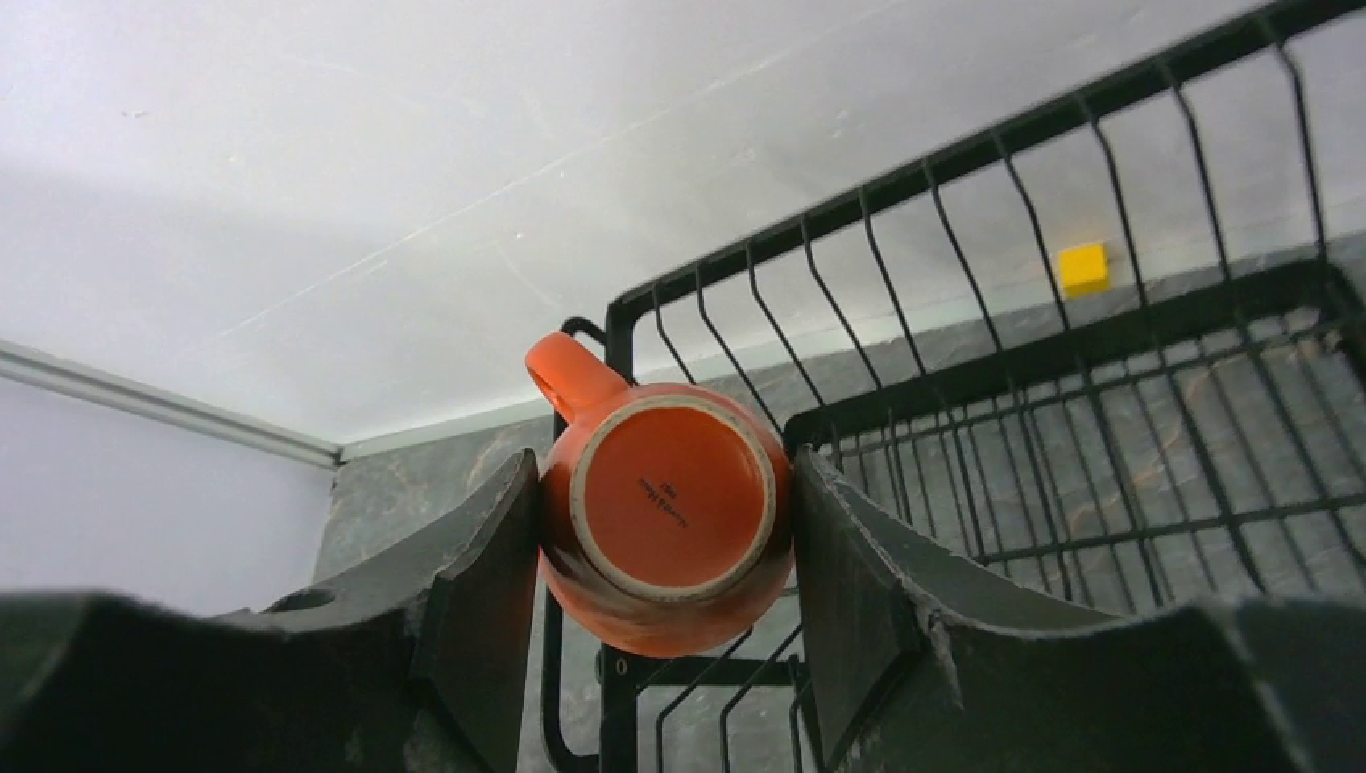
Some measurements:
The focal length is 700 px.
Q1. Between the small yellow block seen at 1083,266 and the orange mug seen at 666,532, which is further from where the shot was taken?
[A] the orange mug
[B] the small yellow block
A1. B

